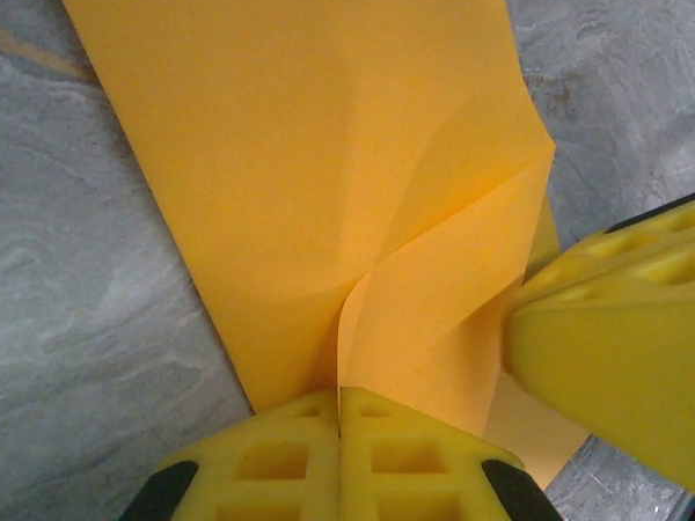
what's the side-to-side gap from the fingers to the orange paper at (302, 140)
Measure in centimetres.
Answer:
Left: 0.7 centimetres.
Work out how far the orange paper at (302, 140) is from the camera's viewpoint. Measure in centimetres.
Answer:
~8.4 centimetres.
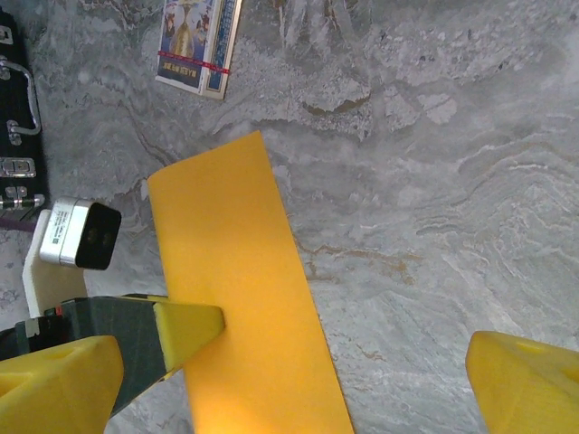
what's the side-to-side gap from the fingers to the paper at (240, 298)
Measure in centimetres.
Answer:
Left: 3.3 centimetres.
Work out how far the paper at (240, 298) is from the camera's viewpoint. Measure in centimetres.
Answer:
~22.8 centimetres.
